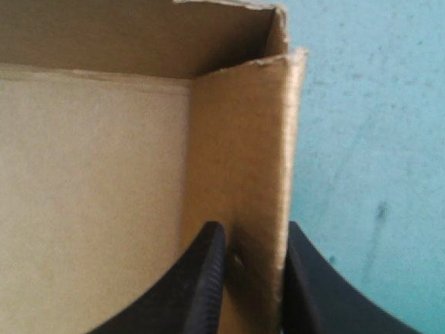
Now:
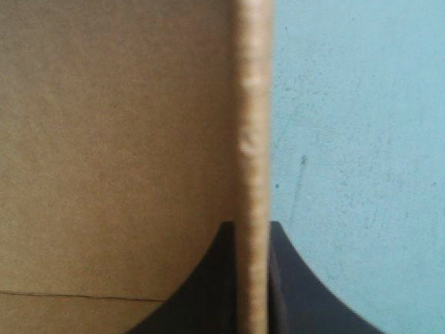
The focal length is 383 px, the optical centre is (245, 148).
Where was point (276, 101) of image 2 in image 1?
[333, 100]
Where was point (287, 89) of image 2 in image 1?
[356, 75]
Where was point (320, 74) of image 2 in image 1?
[420, 43]
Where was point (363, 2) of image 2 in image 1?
out of view
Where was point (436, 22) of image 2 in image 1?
out of view
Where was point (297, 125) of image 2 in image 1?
[373, 147]
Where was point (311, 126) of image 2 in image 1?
[399, 149]
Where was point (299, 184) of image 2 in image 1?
[372, 258]
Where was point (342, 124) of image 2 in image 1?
out of view
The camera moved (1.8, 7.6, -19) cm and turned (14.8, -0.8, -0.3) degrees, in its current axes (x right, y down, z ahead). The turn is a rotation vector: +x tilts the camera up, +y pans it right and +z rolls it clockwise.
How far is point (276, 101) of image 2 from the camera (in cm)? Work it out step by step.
Same point in image 1: (333, 100)
Lens distortion: small
Without the rotation = (333, 100) rotated by (-14.8, 0.8, 0.3) degrees = (339, 200)
Parallax in y = 200 − 101 = 99 px
Pixels from centre = 200 − 148 = 52 px
Depth = (focal length × move down − pixels from centre × move ahead) / parallax = (383 × 7.6 − 52 × (-19)) / 99 = (2910.8 − (-988)) / 99 = 3898.8 / 99 = 39.4 cm
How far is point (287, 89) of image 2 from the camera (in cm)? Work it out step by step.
Same point in image 1: (356, 75)
Lens distortion: small
Without the rotation = (356, 75) rotated by (-14.8, 0.8, 0.3) degrees = (360, 175)
Parallax in y = 175 − 89 = 86 px
Pixels from centre = 175 − 148 = 27 px
Depth = (focal length × move down − pixels from centre × move ahead) / parallax = (383 × 7.6 − 27 × (-19)) / 86 = (2910.8 − (-513)) / 86 = 3423.8 / 86 = 39.8 cm
